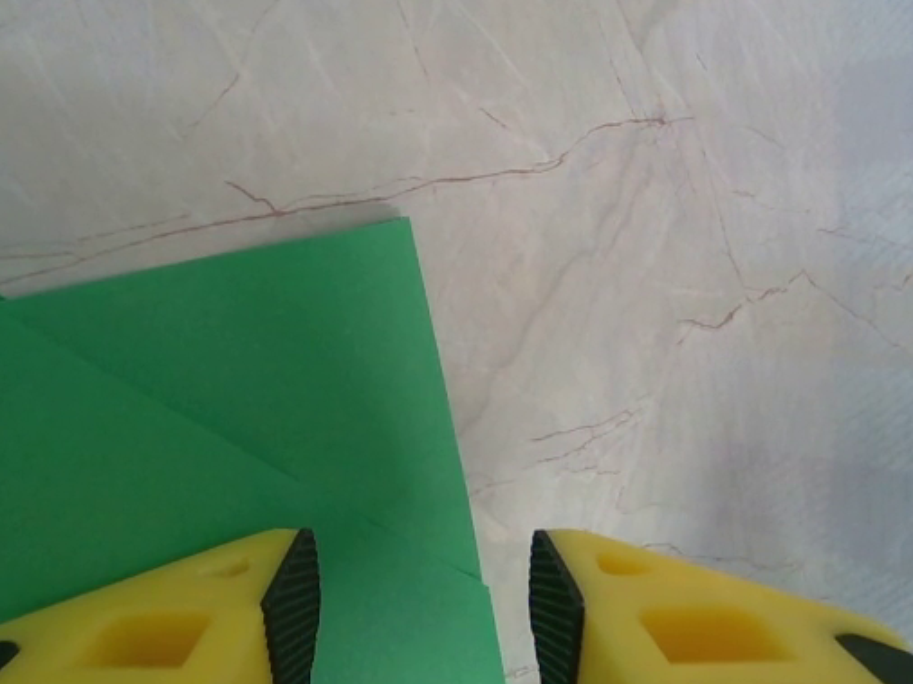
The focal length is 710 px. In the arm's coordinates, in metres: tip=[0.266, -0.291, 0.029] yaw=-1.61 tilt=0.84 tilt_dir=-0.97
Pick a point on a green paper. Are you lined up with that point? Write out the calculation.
Green paper: pixel (15, 466)
Where the gripper would land if lowered straight down: (363, 542)
Gap right in the picture ≈ -0.045 m
Gap up in the picture ≈ 0.018 m
Picture right, in the arm's axes = (cos(yaw), sin(yaw)) = (cos(-1.61), sin(-1.61)) = (-0.039, -0.999)
Picture up, in the arm's axes = (-sin(yaw), cos(yaw)) = (0.999, -0.039)
Move = gap right * picture right + gap up * picture up = -0.045 * (-0.039, -0.999) + 0.018 * (0.999, -0.039) = (0.020, 0.044) m
Goal = tip + move = (0.266, -0.291) + (0.020, 0.044) = (0.286, -0.247) m
Distance to move = sqrt(0.020^2 + 0.044^2) = 0.048 m
Lined up (within 0.02 m)? 0.048 >= 0.02, so no
